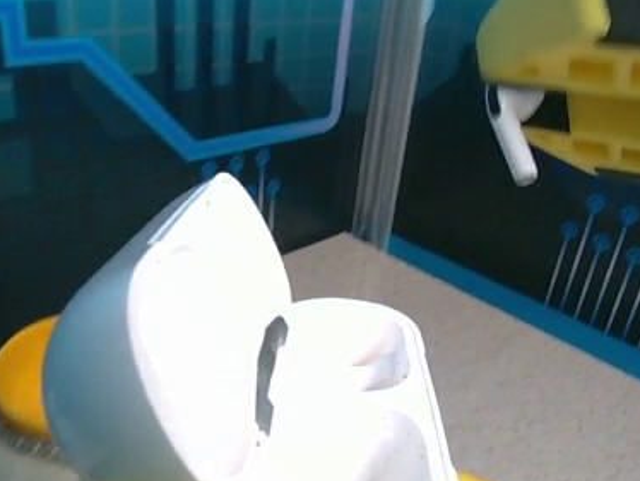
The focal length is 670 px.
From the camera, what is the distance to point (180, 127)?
63.7 centimetres

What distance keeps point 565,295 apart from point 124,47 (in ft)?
1.735

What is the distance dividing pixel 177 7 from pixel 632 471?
544 mm

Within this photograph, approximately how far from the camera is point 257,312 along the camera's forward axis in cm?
7.8

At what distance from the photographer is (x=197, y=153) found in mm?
664

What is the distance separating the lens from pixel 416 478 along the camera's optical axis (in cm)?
6.1

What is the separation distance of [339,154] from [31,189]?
1.266 feet

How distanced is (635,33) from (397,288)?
2.068 ft

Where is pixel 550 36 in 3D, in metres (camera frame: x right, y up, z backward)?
(0.050, 0.044, -0.146)

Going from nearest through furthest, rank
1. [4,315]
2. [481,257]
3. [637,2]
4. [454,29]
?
[637,2]
[4,315]
[454,29]
[481,257]

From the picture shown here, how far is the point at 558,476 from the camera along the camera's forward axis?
510 mm

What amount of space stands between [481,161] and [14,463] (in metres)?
0.577

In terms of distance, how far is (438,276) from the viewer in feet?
2.717

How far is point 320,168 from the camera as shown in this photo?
807mm

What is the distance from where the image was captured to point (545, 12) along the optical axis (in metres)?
0.149

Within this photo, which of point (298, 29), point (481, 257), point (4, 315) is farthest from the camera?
point (481, 257)

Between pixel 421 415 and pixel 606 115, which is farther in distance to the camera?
pixel 606 115

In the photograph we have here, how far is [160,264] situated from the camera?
0.058 metres

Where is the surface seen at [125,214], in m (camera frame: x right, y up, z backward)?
(-0.182, 0.024, -0.628)

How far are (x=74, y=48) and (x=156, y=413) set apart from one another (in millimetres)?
547

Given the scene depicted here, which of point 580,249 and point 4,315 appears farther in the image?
point 580,249

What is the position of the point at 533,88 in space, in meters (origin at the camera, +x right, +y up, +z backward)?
(0.052, 0.037, -0.164)

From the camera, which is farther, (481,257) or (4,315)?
(481,257)
